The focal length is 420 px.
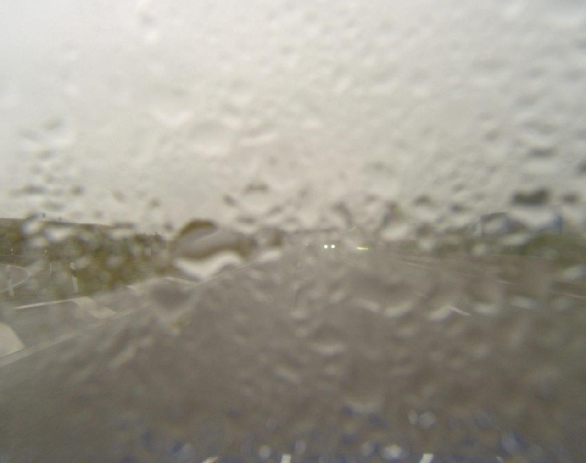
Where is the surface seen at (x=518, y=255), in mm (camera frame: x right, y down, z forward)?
(8609, 923, 16094)

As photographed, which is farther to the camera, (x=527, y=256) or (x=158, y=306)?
(x=527, y=256)

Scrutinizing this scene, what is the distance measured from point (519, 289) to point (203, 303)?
9768 mm

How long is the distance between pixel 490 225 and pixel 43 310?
4241 centimetres

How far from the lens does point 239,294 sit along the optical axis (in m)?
13.4

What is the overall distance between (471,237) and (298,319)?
1778 cm

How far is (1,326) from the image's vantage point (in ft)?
29.1

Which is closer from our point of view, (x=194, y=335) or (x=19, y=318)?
(x=194, y=335)

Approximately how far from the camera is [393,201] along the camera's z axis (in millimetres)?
3469

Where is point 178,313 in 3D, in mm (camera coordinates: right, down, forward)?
(-2780, 1979, 9992)

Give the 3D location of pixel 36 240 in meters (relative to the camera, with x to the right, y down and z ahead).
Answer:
(-28.85, 1.05, 46.50)

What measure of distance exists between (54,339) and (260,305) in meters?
4.89

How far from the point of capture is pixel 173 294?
13877 mm

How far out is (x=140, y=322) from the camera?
29.5 feet

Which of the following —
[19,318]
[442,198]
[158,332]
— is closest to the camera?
[442,198]

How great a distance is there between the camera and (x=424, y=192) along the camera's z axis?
346 cm

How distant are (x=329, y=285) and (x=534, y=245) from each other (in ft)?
25.9

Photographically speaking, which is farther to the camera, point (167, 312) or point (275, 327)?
point (167, 312)

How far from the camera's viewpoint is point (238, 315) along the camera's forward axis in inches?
372

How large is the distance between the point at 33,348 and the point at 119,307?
172 inches

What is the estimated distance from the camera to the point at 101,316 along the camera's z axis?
9.84 m

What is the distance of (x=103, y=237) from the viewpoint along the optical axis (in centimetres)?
5797

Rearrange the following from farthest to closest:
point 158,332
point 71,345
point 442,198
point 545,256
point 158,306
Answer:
point 545,256
point 158,306
point 158,332
point 71,345
point 442,198
